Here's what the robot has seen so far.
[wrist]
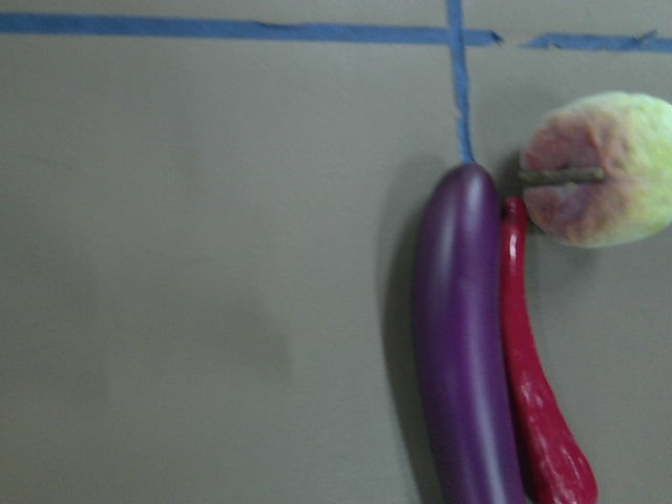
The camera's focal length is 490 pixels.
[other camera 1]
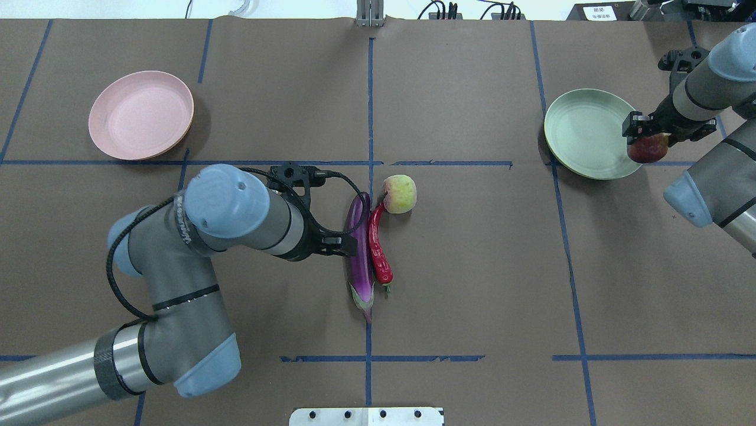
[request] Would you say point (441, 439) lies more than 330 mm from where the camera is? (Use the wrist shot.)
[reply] no
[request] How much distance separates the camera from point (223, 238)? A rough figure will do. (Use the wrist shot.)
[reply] around 234 mm
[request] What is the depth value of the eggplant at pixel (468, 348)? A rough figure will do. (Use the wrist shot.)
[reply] around 221 mm
